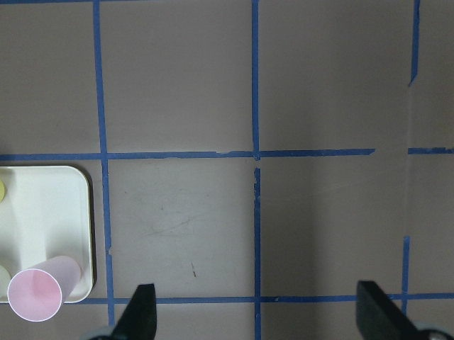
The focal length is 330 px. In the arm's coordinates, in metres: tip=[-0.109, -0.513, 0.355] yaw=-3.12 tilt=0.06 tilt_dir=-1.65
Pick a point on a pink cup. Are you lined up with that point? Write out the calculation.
Pink cup: at (40, 288)
Spot straight below the gripper: (237, 195)
Offset right in the image ≈ -0.291 m
Offset up in the image ≈ -0.122 m
Image right, in the arm's axes = (cos(yaw), sin(yaw)) = (cos(-3.12), sin(-3.12)) = (-1.000, -0.022)
Image up, in the arm's axes = (-sin(yaw), cos(yaw)) = (0.022, -1.000)
Move = offset right · image right + offset up · image up = -0.291 · (-1.000, -0.022) + (-0.122) · (0.022, -1.000) = (0.288, 0.128) m
Goal = tip + move = (-0.109, -0.513) + (0.288, 0.128) = (0.179, -0.385) m
Length of the move = √(0.288² + 0.128²) = 0.315 m
Lined up (within 0.02 m)? 0.315 ≥ 0.02, so no
